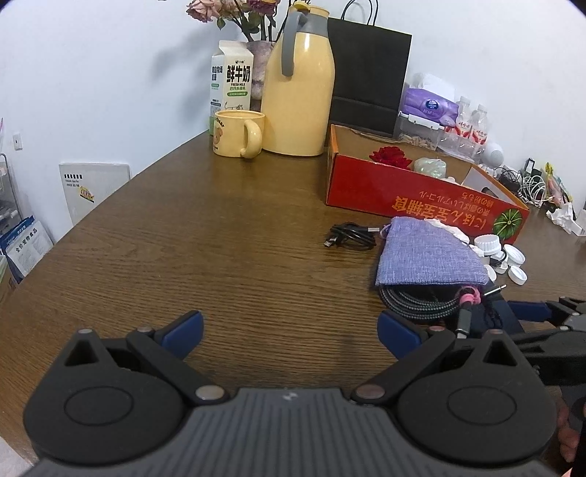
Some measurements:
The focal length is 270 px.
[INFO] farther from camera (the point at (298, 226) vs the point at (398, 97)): point at (398, 97)
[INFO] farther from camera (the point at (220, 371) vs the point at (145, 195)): point at (145, 195)
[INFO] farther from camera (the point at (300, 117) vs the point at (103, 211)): point at (300, 117)
